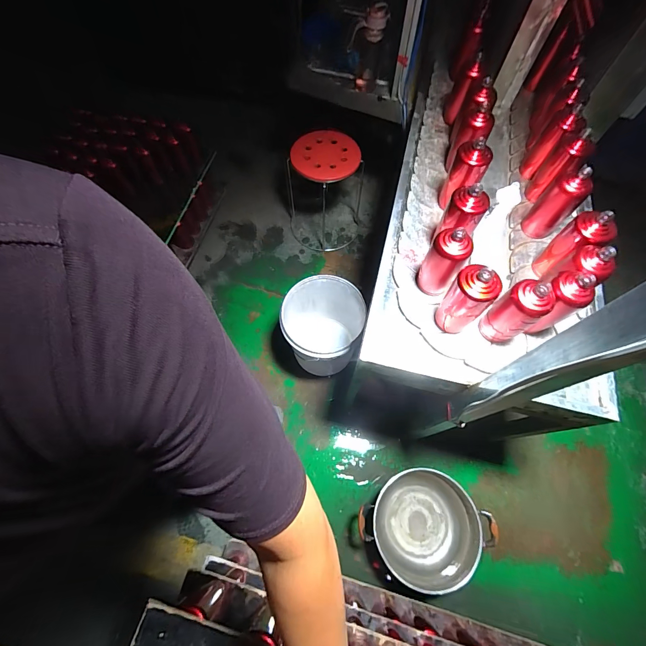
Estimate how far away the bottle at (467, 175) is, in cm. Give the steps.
Edge pixels: (480, 137), (444, 209)
True span: about 20.7 cm
Apparent span = sqrt((480 - 444)^2 + (209 - 137)^2) = 80 px
Focal length: about 330 px
Depth = focal length * true span / apparent span = 330 * 20.7 / 80 = 85.4 cm
